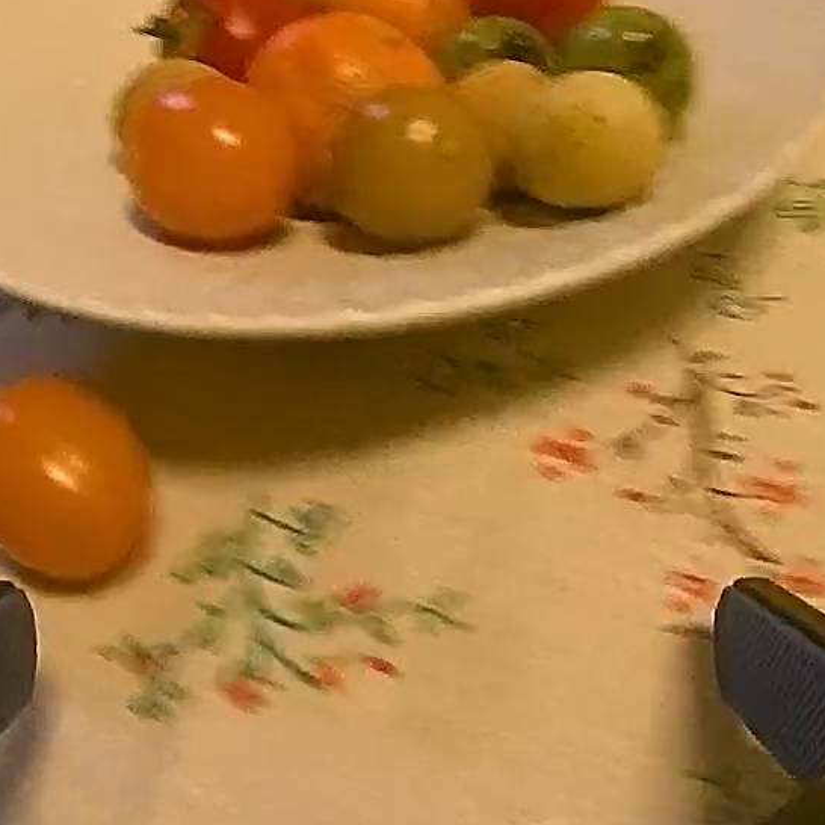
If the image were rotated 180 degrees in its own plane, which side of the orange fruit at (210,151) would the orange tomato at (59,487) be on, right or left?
Right

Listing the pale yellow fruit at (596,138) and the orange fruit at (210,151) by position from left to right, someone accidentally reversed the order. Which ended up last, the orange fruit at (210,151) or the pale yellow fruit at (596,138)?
The orange fruit

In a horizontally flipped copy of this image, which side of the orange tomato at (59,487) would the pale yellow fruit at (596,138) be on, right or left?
Left

